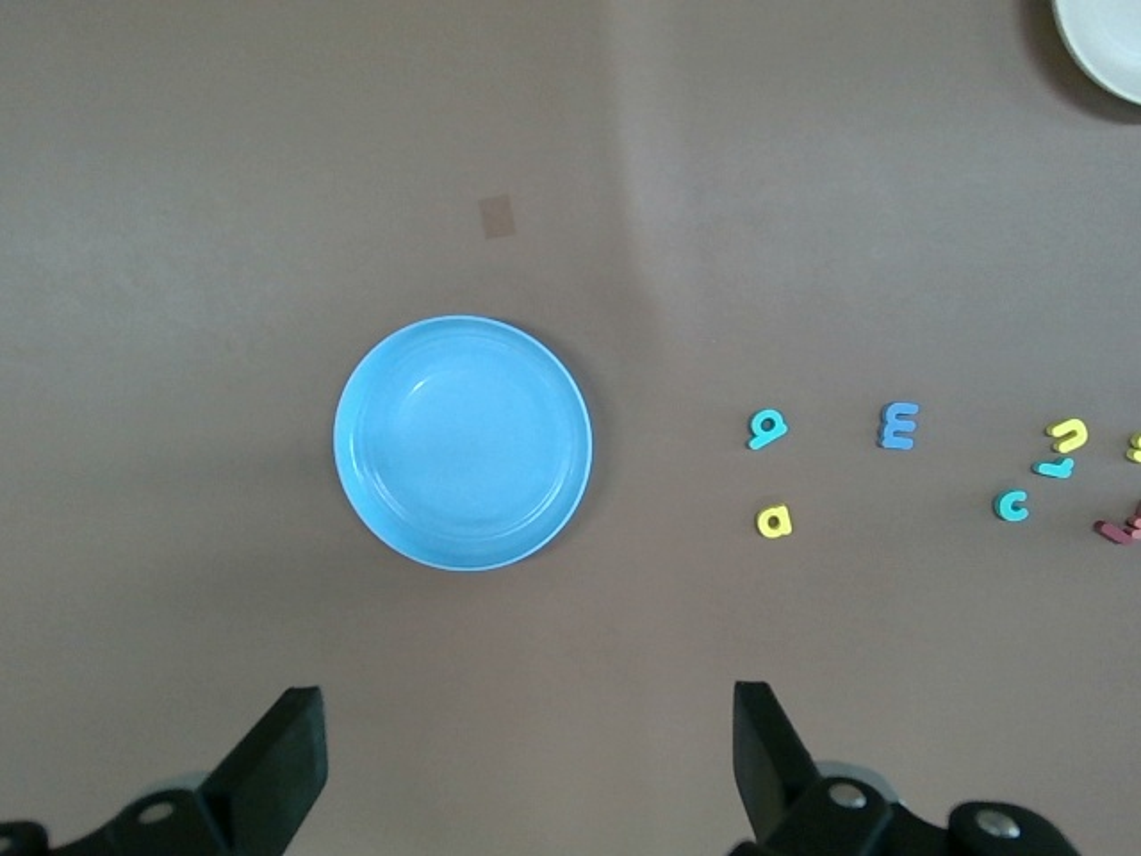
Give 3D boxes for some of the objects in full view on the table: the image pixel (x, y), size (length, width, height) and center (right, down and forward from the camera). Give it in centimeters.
1. blue plate: [462, 443]; [19.4, 19.3, 2.1]; [-8.4, 1.3, 54.2] cm

